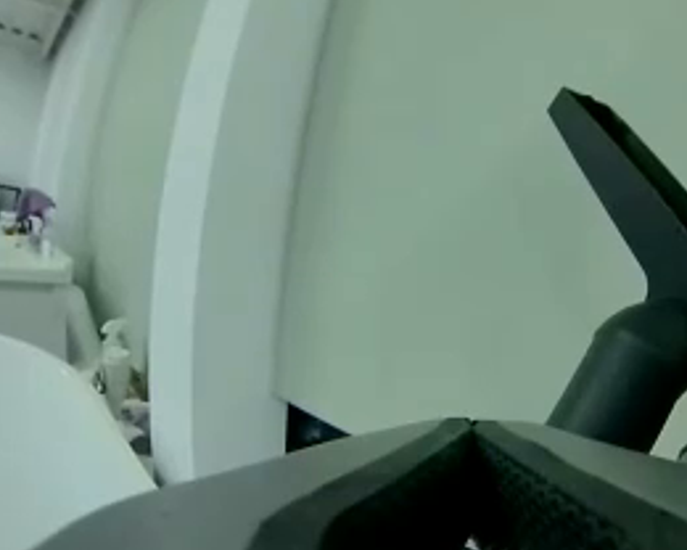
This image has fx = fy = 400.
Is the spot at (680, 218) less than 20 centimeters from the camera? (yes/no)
Yes.
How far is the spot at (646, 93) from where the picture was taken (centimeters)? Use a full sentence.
The distance from the camera to the spot at (646, 93) is 34.2 centimeters.
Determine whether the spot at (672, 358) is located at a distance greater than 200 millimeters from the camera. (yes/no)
No.
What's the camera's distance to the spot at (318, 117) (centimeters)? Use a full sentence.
Relative to the camera, the spot at (318, 117) sits at a depth of 76.8 centimeters.
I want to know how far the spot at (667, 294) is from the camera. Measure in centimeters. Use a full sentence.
The depth of the spot at (667, 294) is 12.1 centimeters.
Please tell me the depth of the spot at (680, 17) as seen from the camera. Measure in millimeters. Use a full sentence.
The spot at (680, 17) is at a depth of 298 millimeters.
